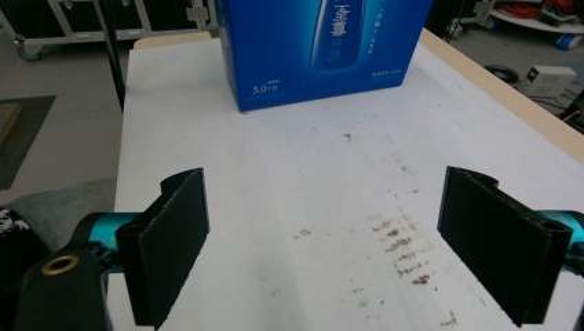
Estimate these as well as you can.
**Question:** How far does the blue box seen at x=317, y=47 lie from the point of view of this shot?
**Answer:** Roughly 356 mm

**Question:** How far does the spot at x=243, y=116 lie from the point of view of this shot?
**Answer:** Roughly 386 mm

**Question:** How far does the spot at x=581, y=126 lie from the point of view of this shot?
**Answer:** Roughly 1321 mm

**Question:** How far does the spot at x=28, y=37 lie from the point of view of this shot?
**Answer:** Roughly 1693 mm

